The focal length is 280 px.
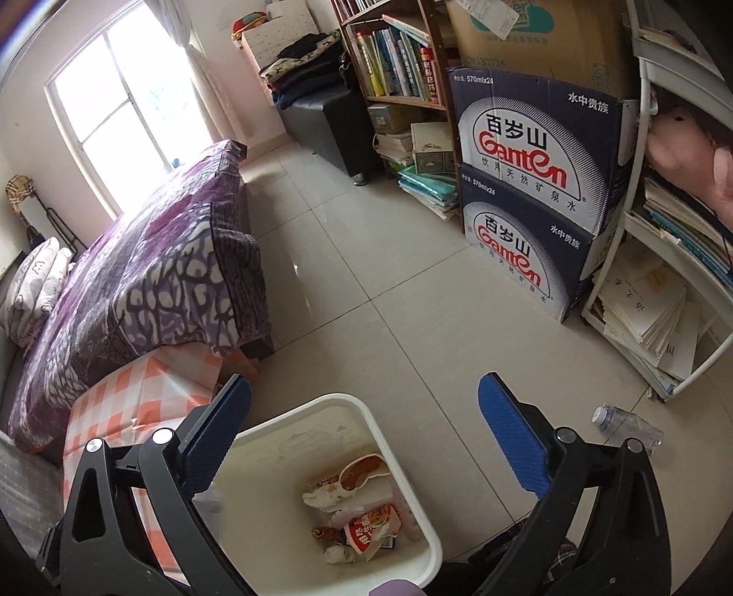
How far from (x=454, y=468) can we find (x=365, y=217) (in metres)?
0.809

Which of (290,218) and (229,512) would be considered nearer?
(229,512)

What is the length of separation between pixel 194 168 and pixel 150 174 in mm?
1561

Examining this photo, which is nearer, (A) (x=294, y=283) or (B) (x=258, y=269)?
(B) (x=258, y=269)

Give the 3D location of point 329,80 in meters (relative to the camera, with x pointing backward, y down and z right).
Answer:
(-1.205, -1.205, -0.204)

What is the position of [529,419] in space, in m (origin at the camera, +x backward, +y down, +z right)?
(-0.072, 0.038, 0.051)

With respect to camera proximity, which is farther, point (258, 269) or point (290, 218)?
point (290, 218)

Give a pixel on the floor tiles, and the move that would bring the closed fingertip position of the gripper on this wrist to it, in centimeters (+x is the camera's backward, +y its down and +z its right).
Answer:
[303, 275], offset (-72.0, -10.9, -19.5)

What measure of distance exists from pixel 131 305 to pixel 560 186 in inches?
32.55

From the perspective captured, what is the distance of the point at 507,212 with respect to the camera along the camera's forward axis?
51.7cm

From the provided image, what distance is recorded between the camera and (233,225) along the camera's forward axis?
58.1 centimetres

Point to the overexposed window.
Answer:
(124, 110)

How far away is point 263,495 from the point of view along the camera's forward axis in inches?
12.48

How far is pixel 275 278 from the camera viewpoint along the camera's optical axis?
34.54 inches

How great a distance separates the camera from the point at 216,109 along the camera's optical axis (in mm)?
1583

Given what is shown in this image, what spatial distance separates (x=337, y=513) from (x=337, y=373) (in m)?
0.308

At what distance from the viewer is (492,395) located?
0.094 m

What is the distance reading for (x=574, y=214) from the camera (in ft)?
1.197

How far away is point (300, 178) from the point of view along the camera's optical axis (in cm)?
138.8
